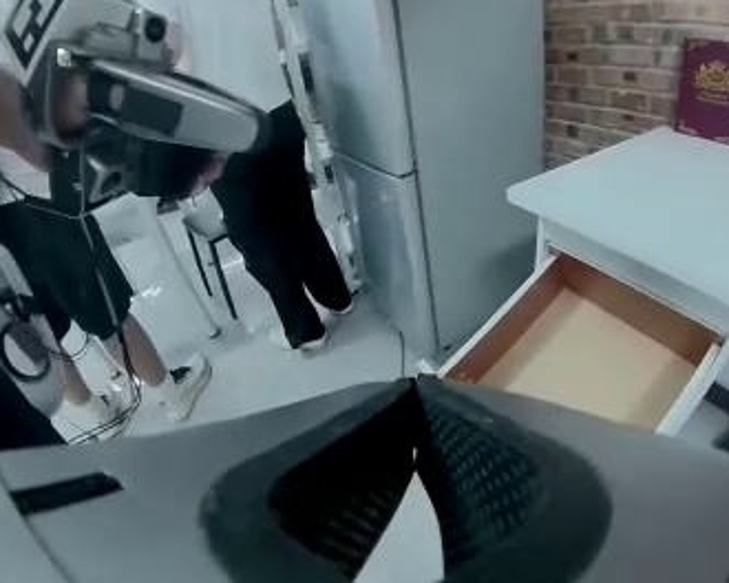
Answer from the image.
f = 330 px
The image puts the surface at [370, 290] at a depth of 138 centimeters.
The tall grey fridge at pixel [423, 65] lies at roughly 59 centimeters from the camera.
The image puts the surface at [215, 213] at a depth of 137 centimeters.
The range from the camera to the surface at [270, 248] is 99 centimeters.
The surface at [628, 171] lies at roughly 43 centimeters from the camera.
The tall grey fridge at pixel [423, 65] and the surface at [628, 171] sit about 47 centimeters from each other.
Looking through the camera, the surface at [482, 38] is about 60 centimeters away.
